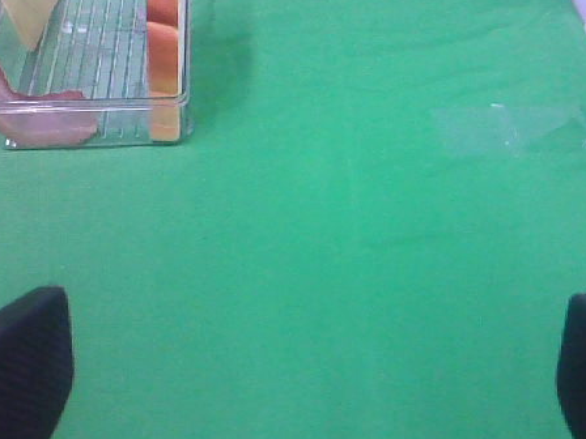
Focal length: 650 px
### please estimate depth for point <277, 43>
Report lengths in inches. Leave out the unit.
20.1

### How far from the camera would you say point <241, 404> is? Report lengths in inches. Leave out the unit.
13.8

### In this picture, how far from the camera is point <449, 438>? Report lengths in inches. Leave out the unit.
13.4

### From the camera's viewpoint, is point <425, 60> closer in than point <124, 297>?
no

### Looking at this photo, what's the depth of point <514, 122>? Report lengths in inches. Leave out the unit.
18.4

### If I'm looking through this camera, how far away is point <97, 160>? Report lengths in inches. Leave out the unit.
17.3

